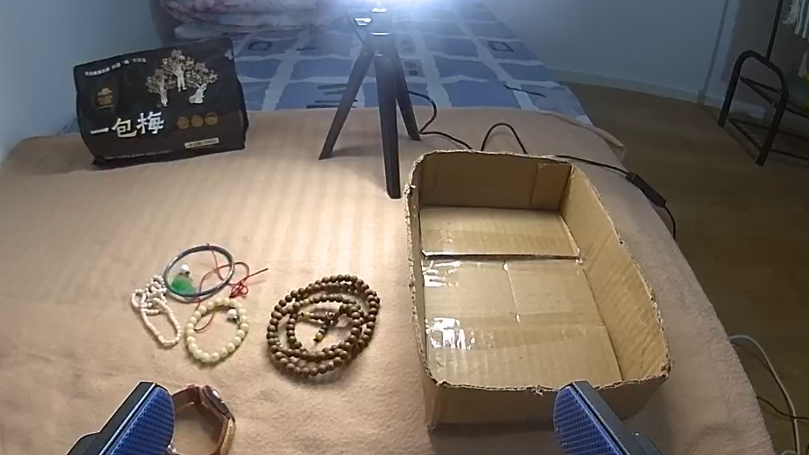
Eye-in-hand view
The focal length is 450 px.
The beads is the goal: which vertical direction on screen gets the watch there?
Up.
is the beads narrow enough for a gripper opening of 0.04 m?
Nope.
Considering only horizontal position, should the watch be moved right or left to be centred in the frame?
Right.
